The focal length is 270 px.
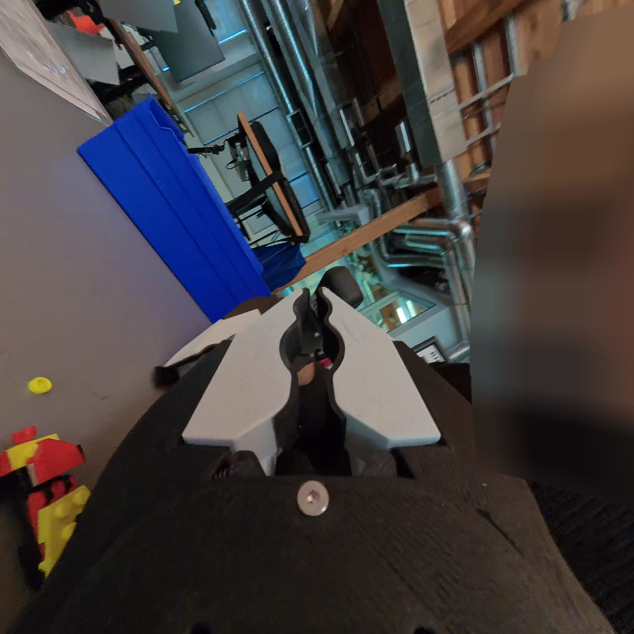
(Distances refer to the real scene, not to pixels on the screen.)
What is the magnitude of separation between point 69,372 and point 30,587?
92 millimetres

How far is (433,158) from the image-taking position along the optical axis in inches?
97.49

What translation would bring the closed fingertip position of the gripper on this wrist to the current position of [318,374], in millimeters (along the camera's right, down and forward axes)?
(3, 105, 266)

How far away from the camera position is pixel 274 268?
2032 mm

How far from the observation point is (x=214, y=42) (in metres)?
4.486

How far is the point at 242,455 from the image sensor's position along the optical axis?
60 mm

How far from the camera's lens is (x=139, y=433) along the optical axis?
6.5cm

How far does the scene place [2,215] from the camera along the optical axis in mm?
161

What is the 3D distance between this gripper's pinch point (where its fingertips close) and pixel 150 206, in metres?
0.296

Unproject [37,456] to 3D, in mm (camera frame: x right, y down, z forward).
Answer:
(-103, 51, 97)

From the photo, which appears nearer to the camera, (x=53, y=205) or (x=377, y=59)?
(x=53, y=205)

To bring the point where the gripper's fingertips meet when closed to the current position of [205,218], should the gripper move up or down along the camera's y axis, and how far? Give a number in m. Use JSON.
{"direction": "up", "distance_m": 0.113}

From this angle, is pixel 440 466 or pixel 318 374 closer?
pixel 440 466

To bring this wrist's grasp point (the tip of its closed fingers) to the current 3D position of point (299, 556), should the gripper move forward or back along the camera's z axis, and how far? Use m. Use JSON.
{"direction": "back", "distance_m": 0.110}

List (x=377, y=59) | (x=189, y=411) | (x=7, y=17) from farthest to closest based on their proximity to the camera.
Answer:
(x=377, y=59) > (x=7, y=17) > (x=189, y=411)

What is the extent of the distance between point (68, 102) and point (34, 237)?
1.028ft

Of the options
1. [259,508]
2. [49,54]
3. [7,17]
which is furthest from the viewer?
[49,54]

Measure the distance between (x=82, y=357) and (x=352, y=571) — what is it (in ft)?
0.625

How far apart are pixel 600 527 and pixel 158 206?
0.498 metres

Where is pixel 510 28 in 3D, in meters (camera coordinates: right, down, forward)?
(1.540, -2.294, 2.118)

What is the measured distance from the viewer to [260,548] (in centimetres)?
4.4

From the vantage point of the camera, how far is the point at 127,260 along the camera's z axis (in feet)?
0.897

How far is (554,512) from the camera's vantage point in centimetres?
19.4

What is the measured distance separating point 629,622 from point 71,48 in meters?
3.605

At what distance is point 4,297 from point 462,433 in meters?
0.212

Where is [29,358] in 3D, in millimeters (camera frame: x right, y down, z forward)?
(-143, 21, 132)

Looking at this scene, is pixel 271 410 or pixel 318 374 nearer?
pixel 271 410
